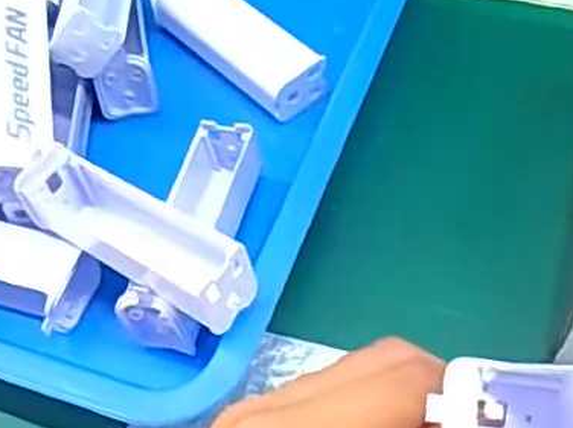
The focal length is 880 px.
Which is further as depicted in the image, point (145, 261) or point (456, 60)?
point (456, 60)

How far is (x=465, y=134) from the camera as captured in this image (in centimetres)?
42.9

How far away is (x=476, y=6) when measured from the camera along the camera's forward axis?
0.484 metres

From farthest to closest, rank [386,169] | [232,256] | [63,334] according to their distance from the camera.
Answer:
[386,169]
[63,334]
[232,256]

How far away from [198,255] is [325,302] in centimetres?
8.6

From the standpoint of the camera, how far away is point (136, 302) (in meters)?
0.337

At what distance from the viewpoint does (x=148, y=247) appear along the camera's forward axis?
336mm

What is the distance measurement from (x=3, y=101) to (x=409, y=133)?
0.193 m

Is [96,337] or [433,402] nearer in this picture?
[433,402]

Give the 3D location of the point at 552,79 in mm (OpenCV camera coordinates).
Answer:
(128, -65, 432)

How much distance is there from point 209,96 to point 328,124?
8.3cm

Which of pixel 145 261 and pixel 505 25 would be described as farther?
pixel 505 25

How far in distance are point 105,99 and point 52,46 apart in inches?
1.61

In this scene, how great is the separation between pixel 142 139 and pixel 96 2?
75 millimetres

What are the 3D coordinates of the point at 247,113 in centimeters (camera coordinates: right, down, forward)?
(-2.0, -5.1, 44.3)

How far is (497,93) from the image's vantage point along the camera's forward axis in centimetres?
44.0

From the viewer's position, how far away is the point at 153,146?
437 millimetres

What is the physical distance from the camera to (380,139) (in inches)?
17.33

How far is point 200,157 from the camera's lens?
398 millimetres

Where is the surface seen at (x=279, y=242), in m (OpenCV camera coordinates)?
(-0.003, 0.012, 0.355)

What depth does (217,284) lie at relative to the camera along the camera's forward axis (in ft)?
1.006

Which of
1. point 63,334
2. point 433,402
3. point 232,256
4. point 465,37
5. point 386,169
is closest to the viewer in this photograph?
point 433,402

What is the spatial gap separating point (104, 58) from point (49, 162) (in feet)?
0.278
